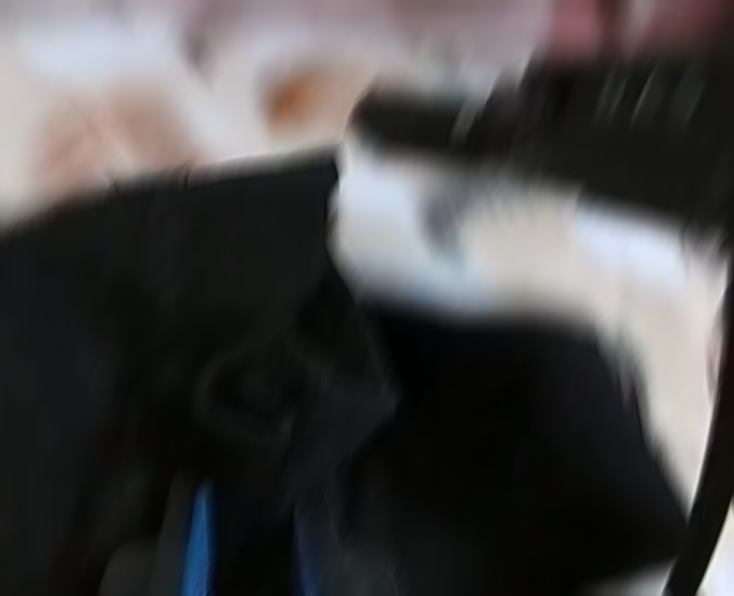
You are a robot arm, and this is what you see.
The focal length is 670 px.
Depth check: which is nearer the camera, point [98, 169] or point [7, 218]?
Point [7, 218] is in front.
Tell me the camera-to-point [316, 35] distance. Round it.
I'd estimate 21 inches.
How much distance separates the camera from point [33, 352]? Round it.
Estimated at 7 inches.
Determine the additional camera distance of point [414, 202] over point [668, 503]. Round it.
Point [414, 202] is farther by 5 inches.
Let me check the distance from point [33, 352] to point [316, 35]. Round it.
I get 18 inches.
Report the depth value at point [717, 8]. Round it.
It's about 28 inches away.
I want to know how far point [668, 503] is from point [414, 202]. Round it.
Roughly 8 inches.
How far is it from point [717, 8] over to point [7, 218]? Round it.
Around 32 inches.
